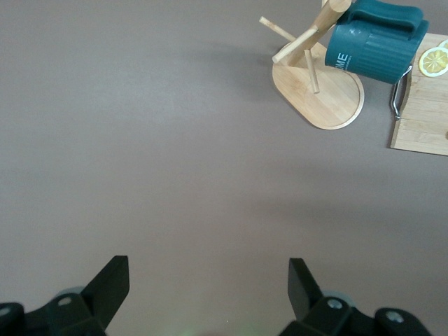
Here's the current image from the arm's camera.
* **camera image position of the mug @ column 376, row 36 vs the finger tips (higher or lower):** higher
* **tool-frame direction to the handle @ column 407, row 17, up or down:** up
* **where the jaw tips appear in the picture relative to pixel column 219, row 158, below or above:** below
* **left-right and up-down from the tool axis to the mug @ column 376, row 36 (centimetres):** right by 18.8; up by 20.7
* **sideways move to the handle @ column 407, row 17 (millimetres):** right by 205
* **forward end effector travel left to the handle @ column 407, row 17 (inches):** 5.7
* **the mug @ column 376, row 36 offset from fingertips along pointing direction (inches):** 6.8
